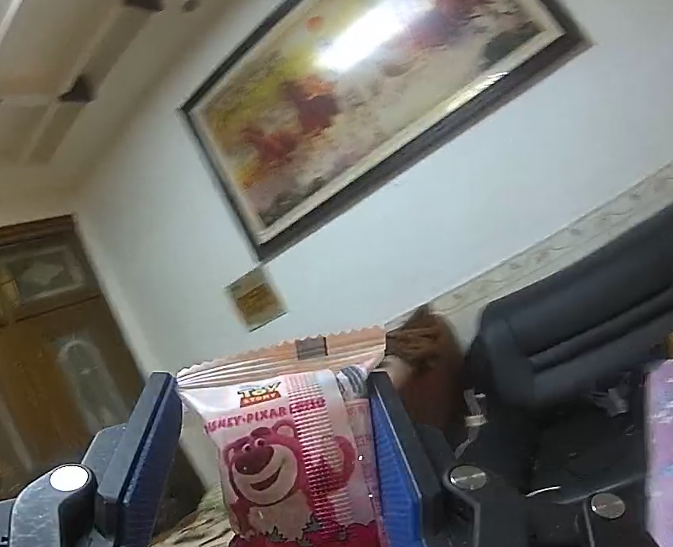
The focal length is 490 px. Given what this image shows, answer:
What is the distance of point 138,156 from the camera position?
2871mm

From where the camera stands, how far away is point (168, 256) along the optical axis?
289.6 centimetres

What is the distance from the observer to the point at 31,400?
2.400 meters

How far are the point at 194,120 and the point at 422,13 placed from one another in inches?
55.47

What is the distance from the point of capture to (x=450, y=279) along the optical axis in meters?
2.109

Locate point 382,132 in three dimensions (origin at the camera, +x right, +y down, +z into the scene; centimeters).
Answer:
(21.3, -62.1, 210.6)

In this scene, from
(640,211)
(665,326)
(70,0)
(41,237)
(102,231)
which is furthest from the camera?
(102,231)

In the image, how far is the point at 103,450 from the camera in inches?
3.17

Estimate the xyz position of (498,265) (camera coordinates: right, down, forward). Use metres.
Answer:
(0.689, -0.030, 1.990)

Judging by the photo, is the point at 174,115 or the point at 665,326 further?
the point at 174,115

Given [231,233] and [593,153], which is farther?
[231,233]

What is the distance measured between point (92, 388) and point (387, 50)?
8.541 ft

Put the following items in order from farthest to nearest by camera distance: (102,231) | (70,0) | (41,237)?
(102,231) → (41,237) → (70,0)

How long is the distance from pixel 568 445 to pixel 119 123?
3062mm

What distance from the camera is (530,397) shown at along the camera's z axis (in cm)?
164.6

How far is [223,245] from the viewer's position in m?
2.673

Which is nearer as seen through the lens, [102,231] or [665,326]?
[665,326]

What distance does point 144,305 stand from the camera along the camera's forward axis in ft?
10.226

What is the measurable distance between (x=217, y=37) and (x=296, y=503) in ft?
9.014

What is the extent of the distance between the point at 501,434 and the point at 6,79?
109.50 inches

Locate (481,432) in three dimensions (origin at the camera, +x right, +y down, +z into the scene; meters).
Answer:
(0.506, 0.539, 1.562)

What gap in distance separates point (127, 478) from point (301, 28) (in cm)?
242.9

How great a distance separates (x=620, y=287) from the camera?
1.529 metres
